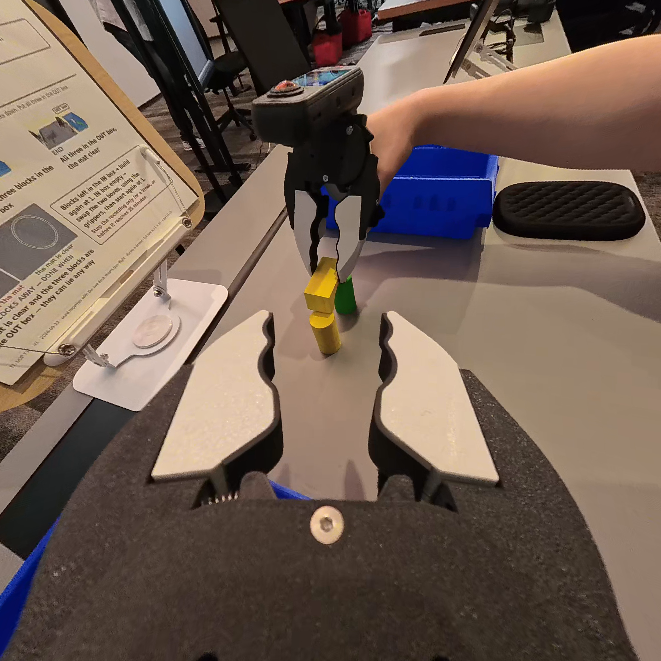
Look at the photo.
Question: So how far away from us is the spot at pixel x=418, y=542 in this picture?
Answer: 4.7 cm

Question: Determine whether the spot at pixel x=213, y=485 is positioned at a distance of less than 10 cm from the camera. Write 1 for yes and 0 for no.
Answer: 1

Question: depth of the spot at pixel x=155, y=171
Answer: 33.5 cm

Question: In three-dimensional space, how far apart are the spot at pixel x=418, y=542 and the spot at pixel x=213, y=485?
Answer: 4.4 cm

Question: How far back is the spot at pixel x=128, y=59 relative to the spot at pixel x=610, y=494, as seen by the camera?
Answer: 361.2 cm

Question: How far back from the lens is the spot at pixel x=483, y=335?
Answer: 34.0 cm

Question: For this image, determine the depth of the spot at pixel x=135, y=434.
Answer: 6.8 cm

